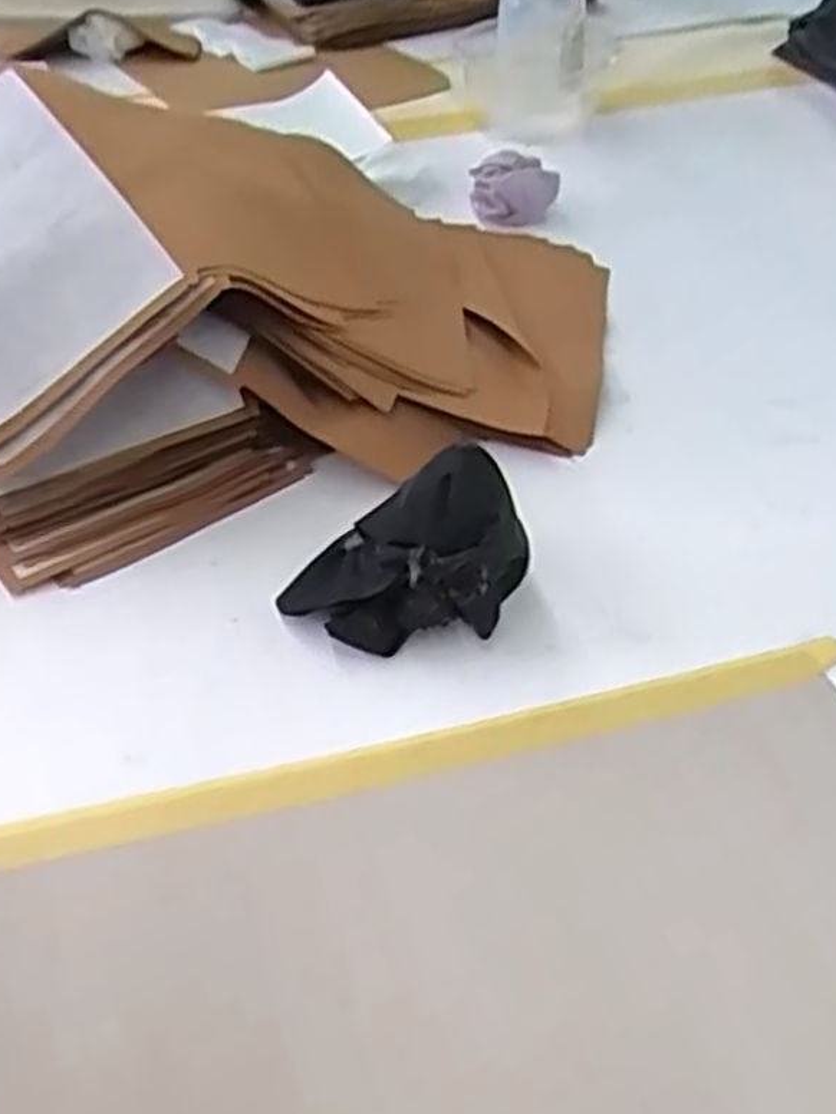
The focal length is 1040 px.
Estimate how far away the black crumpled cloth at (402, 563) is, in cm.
38.2
